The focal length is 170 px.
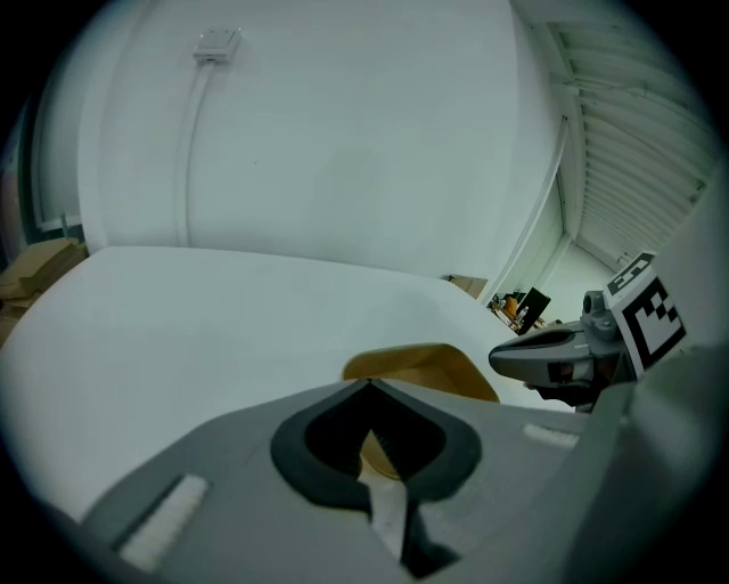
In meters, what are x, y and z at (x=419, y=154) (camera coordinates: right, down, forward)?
(0.166, -0.430, 0.430)

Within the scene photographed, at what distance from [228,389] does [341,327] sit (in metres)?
0.168

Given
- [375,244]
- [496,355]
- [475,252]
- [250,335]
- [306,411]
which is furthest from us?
[475,252]

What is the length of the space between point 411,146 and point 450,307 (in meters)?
0.480

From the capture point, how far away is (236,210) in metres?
0.334

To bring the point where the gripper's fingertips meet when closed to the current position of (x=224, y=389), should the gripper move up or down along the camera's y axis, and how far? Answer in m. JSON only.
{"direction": "down", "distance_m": 0.042}

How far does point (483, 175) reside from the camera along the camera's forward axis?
1.845 feet

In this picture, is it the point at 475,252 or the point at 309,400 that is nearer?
the point at 309,400

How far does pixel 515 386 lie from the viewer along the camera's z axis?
237 millimetres

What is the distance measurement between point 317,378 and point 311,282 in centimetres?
20.5

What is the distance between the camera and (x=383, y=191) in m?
0.465

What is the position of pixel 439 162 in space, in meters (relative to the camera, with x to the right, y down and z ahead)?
(0.245, -0.442, 0.468)

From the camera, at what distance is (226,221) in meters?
0.336

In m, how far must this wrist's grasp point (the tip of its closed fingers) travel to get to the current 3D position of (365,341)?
0.141

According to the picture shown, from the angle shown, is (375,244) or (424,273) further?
(424,273)

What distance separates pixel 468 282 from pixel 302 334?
3.435 ft

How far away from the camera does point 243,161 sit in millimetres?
280

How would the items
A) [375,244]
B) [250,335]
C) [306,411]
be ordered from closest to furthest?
[306,411] → [250,335] → [375,244]

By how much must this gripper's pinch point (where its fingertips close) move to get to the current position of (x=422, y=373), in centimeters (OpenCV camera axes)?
(6.6, 5.1, 9.8)

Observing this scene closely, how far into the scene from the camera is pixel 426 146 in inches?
16.53

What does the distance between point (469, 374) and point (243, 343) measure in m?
0.284

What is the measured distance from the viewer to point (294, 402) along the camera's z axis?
7.0cm

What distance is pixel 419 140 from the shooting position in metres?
0.402

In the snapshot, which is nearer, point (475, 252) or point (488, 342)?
point (488, 342)

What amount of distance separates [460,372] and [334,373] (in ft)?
0.531

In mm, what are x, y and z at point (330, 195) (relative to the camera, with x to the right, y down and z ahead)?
(-93, -262, 416)

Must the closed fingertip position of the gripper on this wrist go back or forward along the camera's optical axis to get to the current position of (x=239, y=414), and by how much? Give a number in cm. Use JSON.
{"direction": "back", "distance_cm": 5.7}
